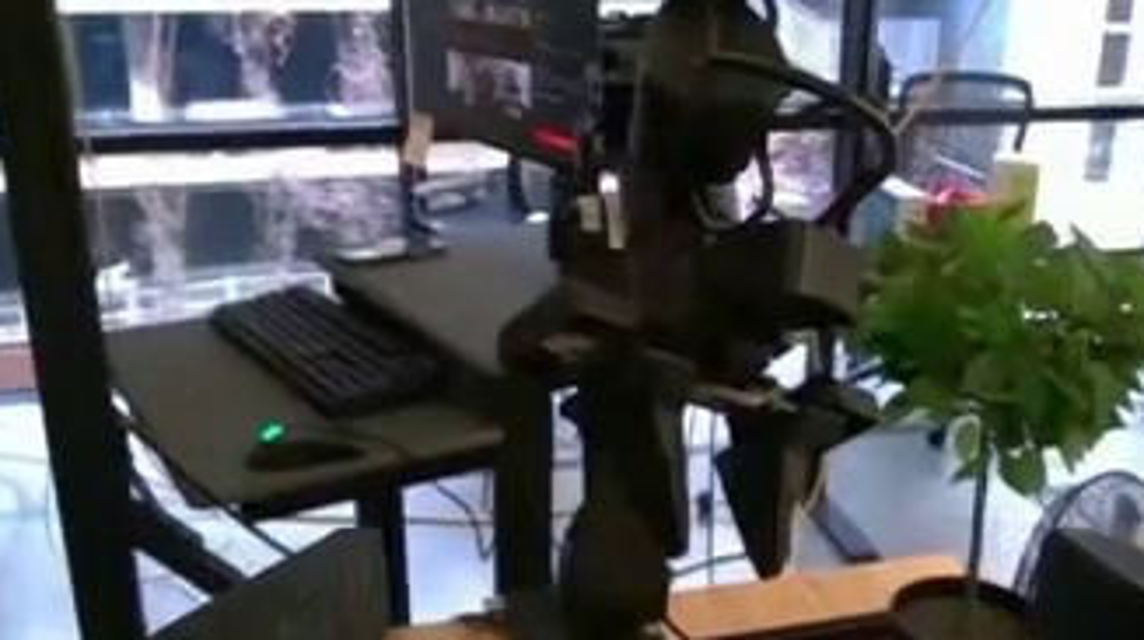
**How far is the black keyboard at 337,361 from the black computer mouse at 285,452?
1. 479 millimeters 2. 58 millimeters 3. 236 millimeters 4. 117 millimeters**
3

